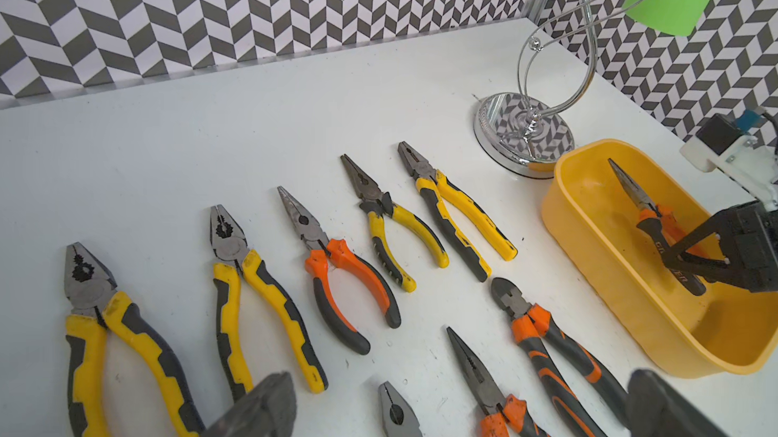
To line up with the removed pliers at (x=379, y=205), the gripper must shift left.
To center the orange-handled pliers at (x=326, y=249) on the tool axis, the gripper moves 10.2 cm to the left and 10.7 cm down.
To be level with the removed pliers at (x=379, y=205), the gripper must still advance 24.7 cm.
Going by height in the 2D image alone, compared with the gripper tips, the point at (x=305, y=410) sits lower.
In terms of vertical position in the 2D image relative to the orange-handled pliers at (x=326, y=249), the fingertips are further down.
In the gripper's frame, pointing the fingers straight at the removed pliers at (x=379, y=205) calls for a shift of 6.3 cm to the left and 9.8 cm down.
